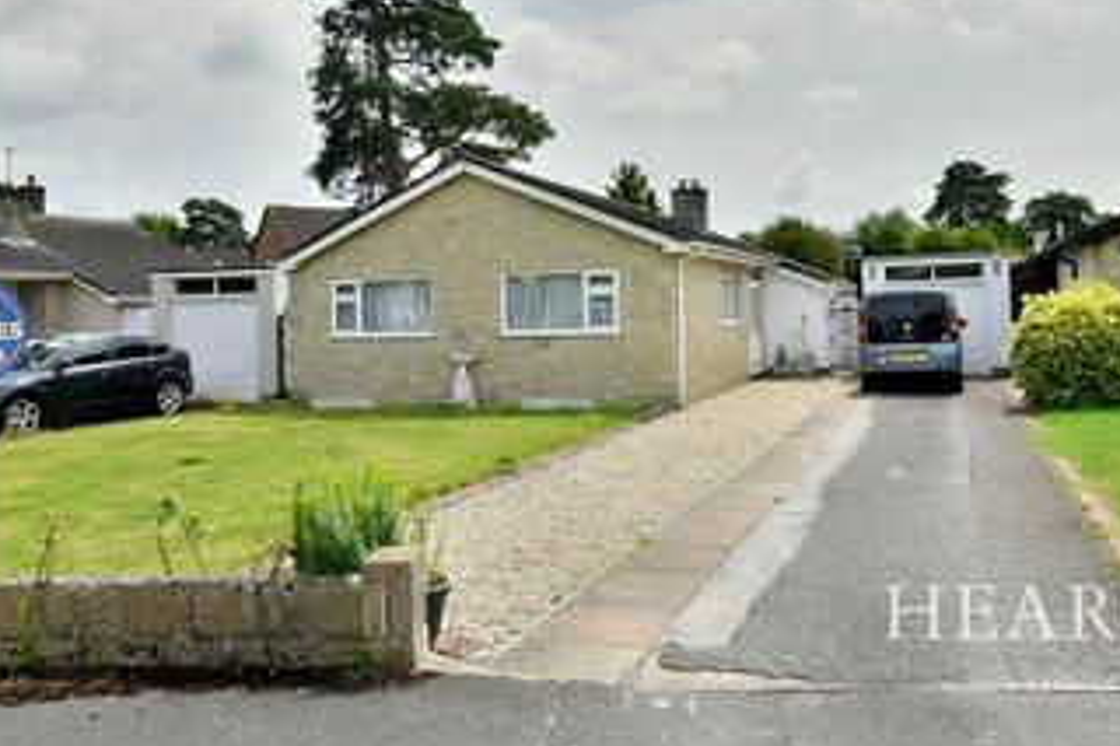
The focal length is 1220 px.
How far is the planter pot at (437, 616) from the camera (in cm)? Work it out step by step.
Edge pixels: (446, 578), (430, 645)
Real size ≈ 38.0 cm
Size in the image = √((446 − 430)² + (645 − 578)²) = 69 px
Depth = focal length × real size / size in the image = 1220 × 38.0 / 69 = 671.9 cm
